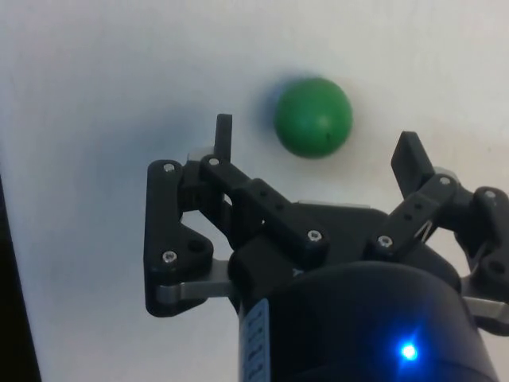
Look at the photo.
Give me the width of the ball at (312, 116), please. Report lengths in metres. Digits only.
0.042
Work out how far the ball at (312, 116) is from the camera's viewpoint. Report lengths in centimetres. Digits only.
24.7
